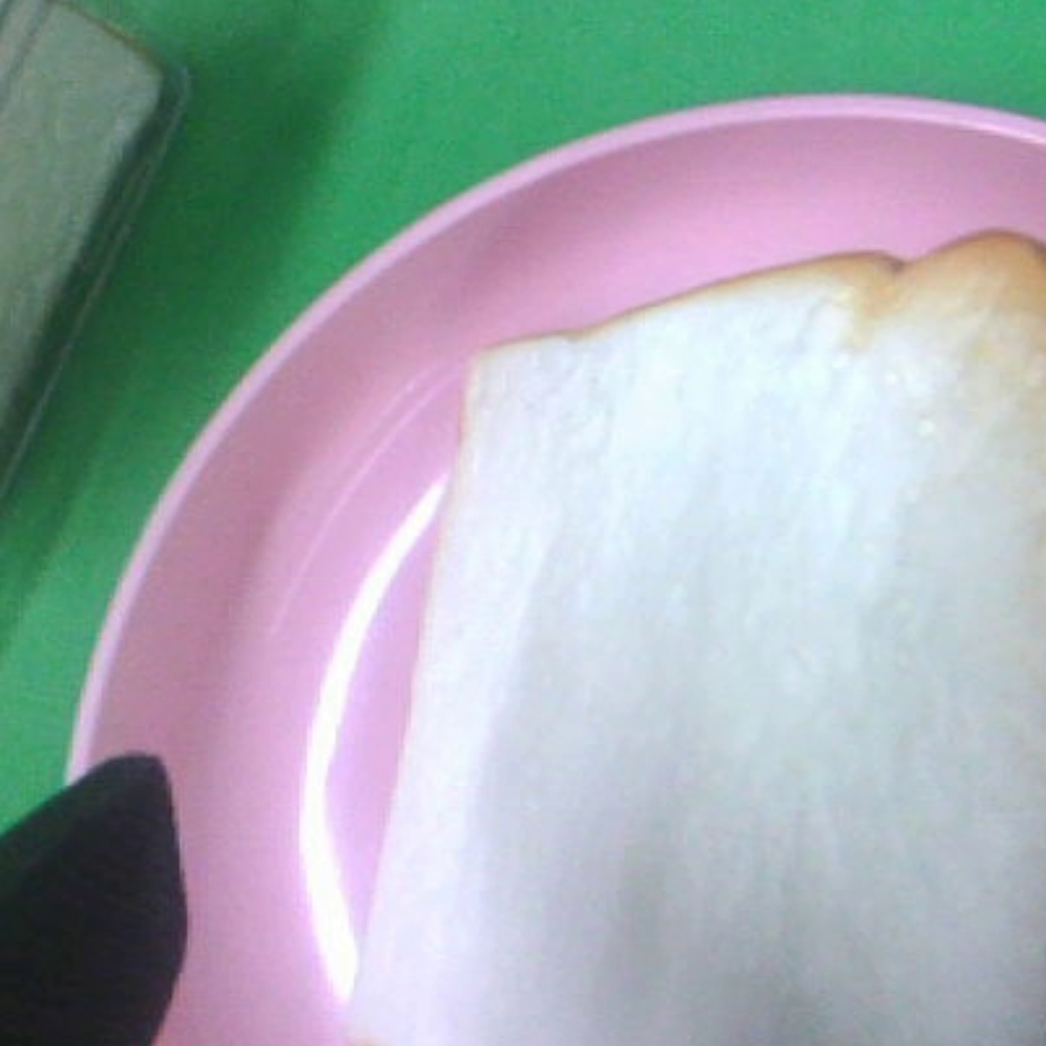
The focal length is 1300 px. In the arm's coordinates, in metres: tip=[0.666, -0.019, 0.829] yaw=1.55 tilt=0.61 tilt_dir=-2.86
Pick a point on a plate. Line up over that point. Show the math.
Plate: at (256, 641)
Where the gripper would land: (724, 804)
Offset right in the picture ≈ -0.076 m
Offset up in the picture ≈ 0.025 m
Picture right, in the arm's axes = (cos(yaw), sin(yaw)) = (cos(1.55), sin(1.55)) = (0.021, 1.000)
Picture up, in the arm's axes = (-sin(yaw), cos(yaw)) = (-1.000, 0.021)
Move = offset right · picture right + offset up · picture up = -0.076 · (0.021, 1.000) + 0.025 · (-1.000, 0.021) = (-0.027, -0.075) m
Target = tip + move = (0.666, -0.019) + (-0.027, -0.075) = (0.639, -0.094) m
Distance to move = √((-0.027)² + (-0.075)²) = 0.080 m
Lined up before moving (within 0.02 m)? 0.080 ≥ 0.02, so no
